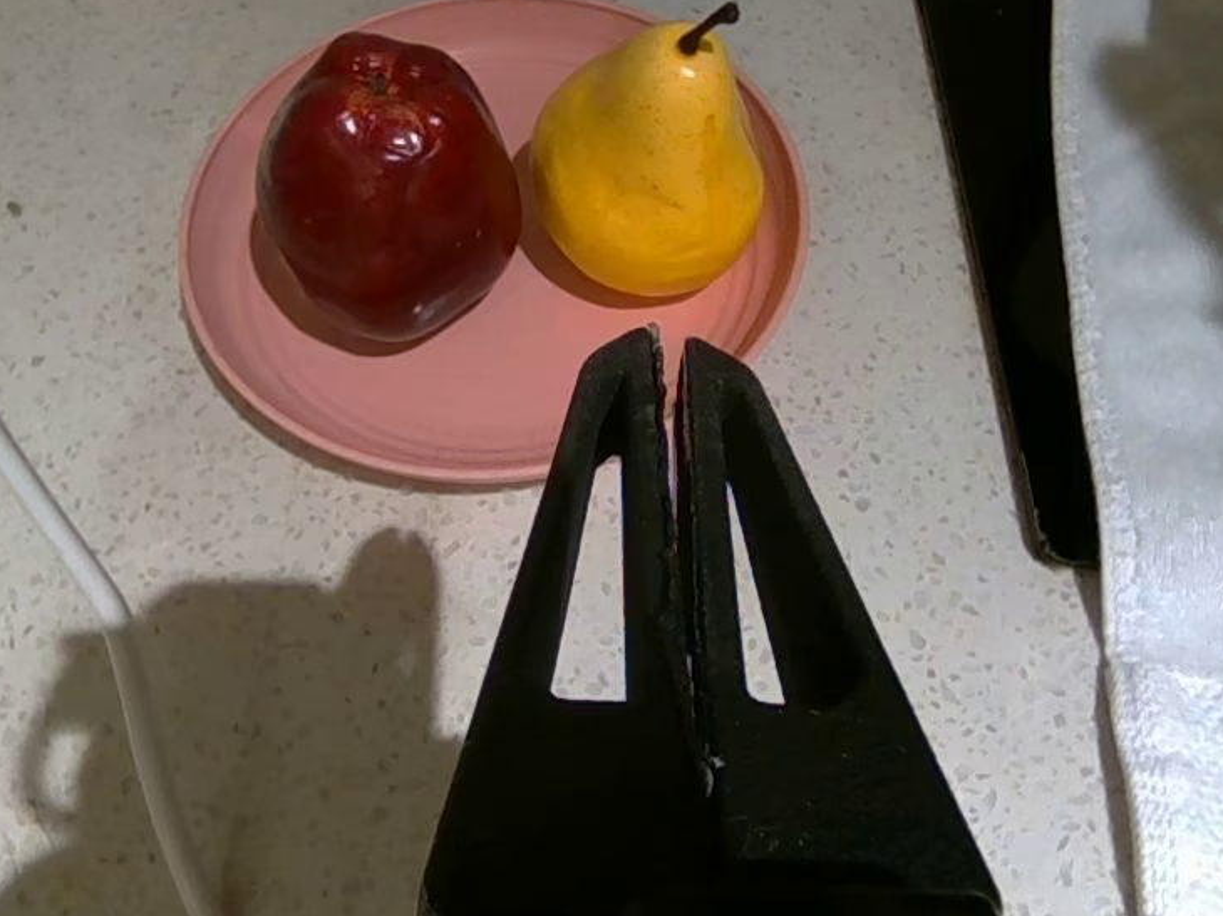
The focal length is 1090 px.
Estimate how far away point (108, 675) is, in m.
0.29
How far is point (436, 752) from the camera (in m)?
0.28
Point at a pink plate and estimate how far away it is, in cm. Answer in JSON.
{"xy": [438, 414], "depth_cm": 32.9}
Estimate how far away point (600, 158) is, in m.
0.32
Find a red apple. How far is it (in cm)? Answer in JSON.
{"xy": [386, 176], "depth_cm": 28.0}
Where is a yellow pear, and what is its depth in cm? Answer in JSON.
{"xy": [647, 168], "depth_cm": 31.3}
